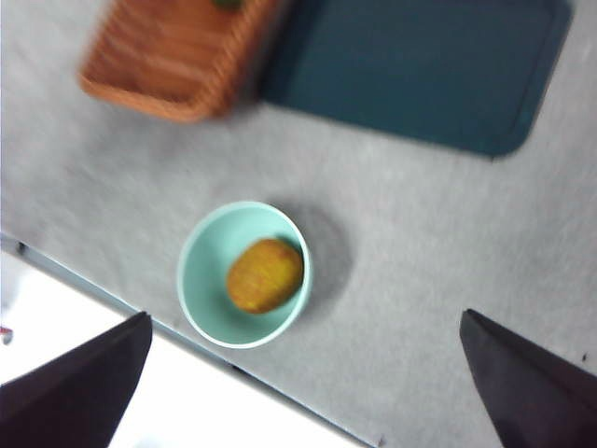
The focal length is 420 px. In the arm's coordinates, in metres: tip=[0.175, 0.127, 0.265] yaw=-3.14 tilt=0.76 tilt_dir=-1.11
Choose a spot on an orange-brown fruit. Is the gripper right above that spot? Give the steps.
Orange-brown fruit: pixel (266, 274)
Going straight down, the gripper lands at: (422, 341)
Offset right in the image ≈ -0.116 m
Offset up in the image ≈ 0.051 m
Image right, in the arm's axes = (cos(yaw), sin(yaw)) = (cos(-3.14), sin(-3.14)) = (-1.000, -0.002)
Image up, in the arm's axes = (-sin(yaw), cos(yaw)) = (0.002, -1.000)
Move = offset right · image right + offset up · image up = -0.116 · (-1.000, -0.002) + 0.051 · (0.002, -1.000) = (0.116, -0.051) m
New position = tip + move = (0.175, 0.127) + (0.116, -0.051) = (0.291, 0.076) m
Distance to move = √(0.116² + (-0.051)²) = 0.127 m
Lined up (within 0.02 m)? 0.127 ≥ 0.02, so no
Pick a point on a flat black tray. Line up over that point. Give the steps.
Flat black tray: pixel (420, 65)
Going straight down, the gripper lands at: (422, 341)
Offset right in the image ≈ 0.016 m
Offset up in the image ≈ 0.245 m
Image right, in the arm's axes = (cos(yaw), sin(yaw)) = (cos(-3.14), sin(-3.14)) = (-1.000, -0.002)
Image up, in the arm's axes = (-sin(yaw), cos(yaw)) = (0.002, -1.000)
Move = offset right · image right + offset up · image up = 0.016 · (-1.000, -0.002) + 0.245 · (0.002, -1.000) = (-0.016, -0.245) m
New position = tip + move = (0.175, 0.127) + (-0.016, -0.245) = (0.159, -0.118) m
Distance to move = √((-0.016)² + (-0.245)²) = 0.246 m
Lined up to begin with (within 0.02 m)? 0.246 ≥ 0.02, so no
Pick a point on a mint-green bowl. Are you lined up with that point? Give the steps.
Mint-green bowl: pixel (201, 281)
Going straight down, the gripper lands at: (422, 341)
Offset right in the image ≈ -0.183 m
Offset up in the image ≈ 0.050 m
Image right, in the arm's axes = (cos(yaw), sin(yaw)) = (cos(-3.14), sin(-3.14)) = (-1.000, -0.002)
Image up, in the arm's axes = (-sin(yaw), cos(yaw)) = (0.002, -1.000)
Move = offset right · image right + offset up · image up = -0.183 · (-1.000, -0.002) + 0.050 · (0.002, -1.000) = (0.183, -0.050) m
New position = tip + move = (0.175, 0.127) + (0.183, -0.050) = (0.358, 0.077) m
Distance to move = √(0.183² + (-0.050)²) = 0.190 m
Lined up (within 0.02 m)? 0.190 ≥ 0.02, so no
